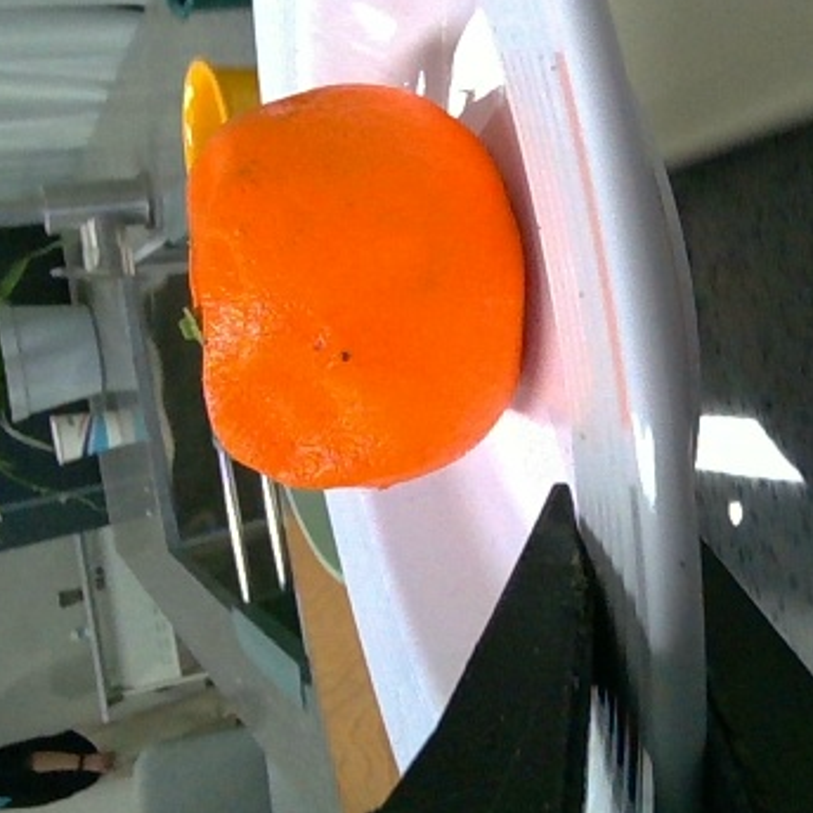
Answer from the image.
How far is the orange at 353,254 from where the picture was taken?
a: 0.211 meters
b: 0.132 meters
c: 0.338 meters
b
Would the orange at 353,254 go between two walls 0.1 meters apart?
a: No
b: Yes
b
